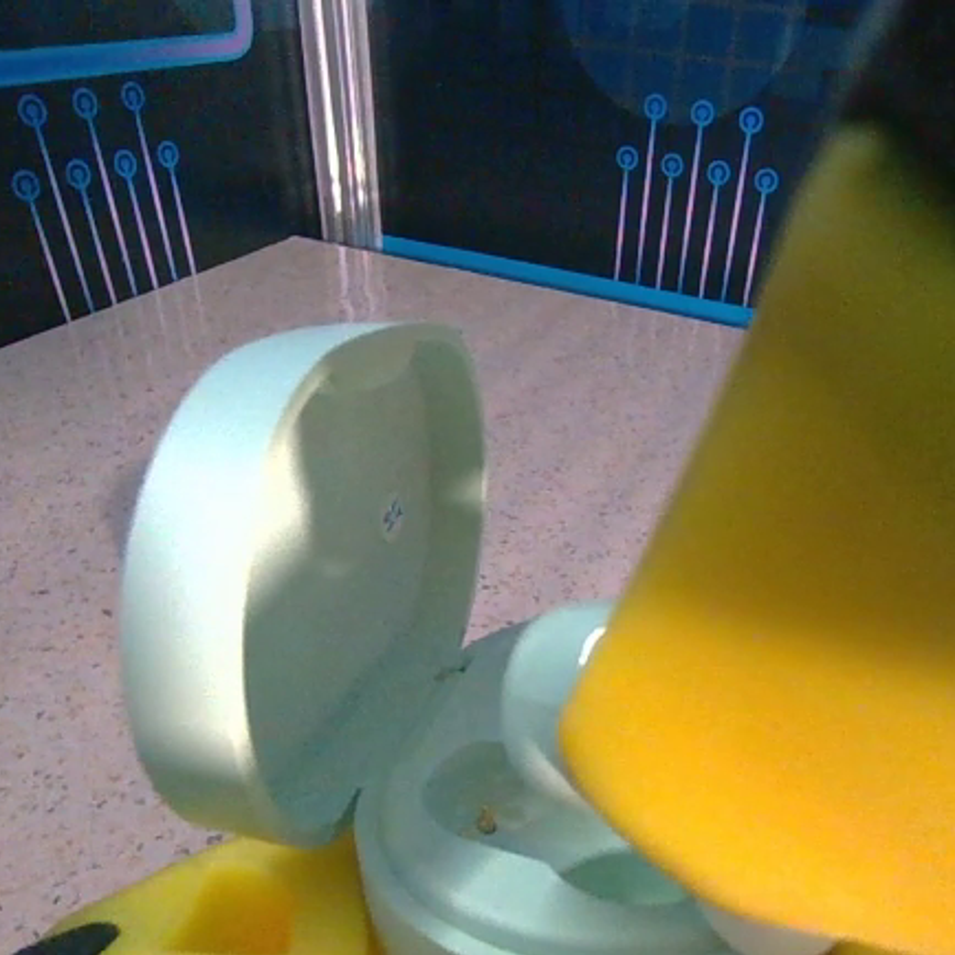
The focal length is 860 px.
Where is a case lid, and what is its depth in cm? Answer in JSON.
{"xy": [309, 529], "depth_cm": 7.6}
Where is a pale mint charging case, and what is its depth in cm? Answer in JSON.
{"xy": [309, 694], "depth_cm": 7.5}
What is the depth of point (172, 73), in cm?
58.4
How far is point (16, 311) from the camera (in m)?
0.529
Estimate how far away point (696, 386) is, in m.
0.538
